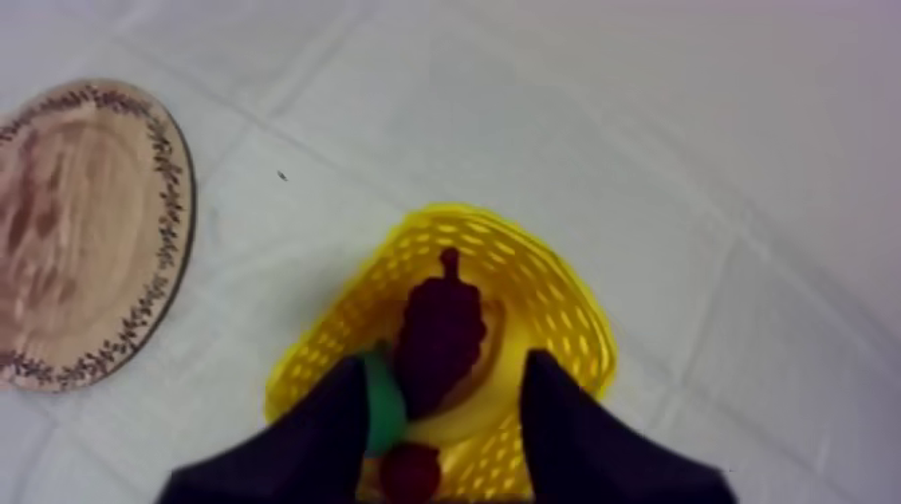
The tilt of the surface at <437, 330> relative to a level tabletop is 8°.
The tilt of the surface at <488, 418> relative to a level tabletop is 13°.
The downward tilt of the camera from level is 75°.
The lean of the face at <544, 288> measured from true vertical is 9°.
